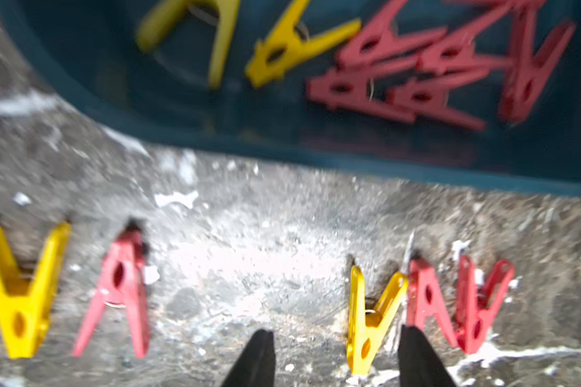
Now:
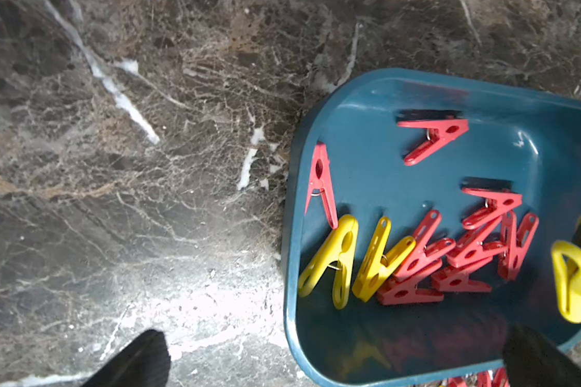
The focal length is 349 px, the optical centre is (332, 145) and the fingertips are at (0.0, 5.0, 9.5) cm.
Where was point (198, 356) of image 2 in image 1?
out of view
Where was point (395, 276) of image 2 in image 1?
[337, 58]
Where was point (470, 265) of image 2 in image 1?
[449, 73]
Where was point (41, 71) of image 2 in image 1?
out of view
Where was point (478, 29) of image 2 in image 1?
out of view
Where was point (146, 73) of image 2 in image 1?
out of view
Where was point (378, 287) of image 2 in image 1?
[289, 68]
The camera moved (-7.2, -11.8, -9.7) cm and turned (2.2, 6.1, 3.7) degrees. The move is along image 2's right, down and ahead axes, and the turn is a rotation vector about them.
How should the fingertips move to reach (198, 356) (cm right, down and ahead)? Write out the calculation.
Match in image 1: out of view, so can't triangulate
Estimated depth: about 22.3 cm
Right of the camera: about -8.5 cm
Down from the camera: about 12.7 cm
Offset = (right, down, depth) - fingertips = (-8.5, 12.7, 22.3) - (0.0, 5.0, 9.5) = (-8.5, 7.7, 12.8) cm
If I closed now, would that point be between the fingertips? no
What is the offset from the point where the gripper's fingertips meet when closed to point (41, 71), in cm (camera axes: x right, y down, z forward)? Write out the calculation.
Match in image 1: out of view, so can't triangulate
Estimated depth: about 17.9 cm
Right of the camera: about -14.9 cm
Down from the camera: about -3.6 cm
Offset = (right, down, depth) - fingertips = (-14.9, -3.6, 17.9) - (0.0, 5.0, 9.5) = (-14.9, -8.6, 8.4) cm
If I closed now, would that point be between the fingertips? no
